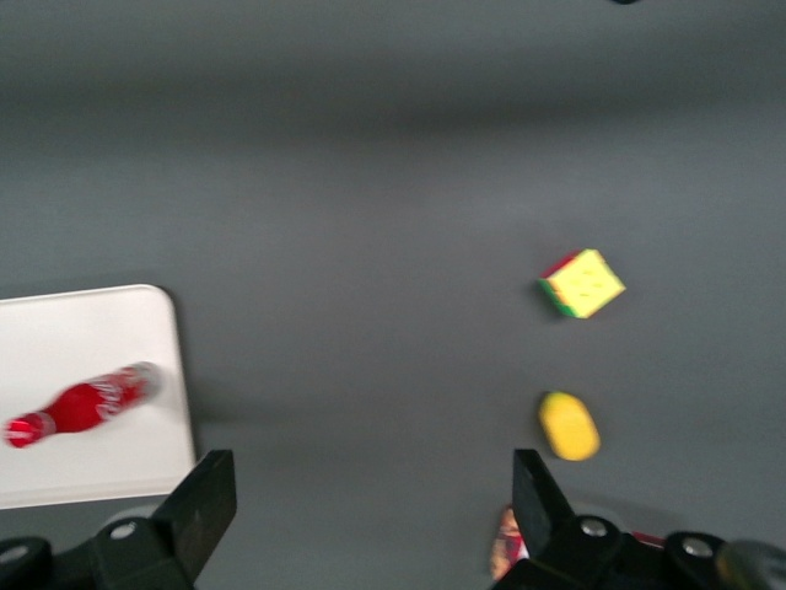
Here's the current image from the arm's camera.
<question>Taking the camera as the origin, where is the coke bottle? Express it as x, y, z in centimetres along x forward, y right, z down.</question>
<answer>(48.0, -31.5, 11.0)</answer>
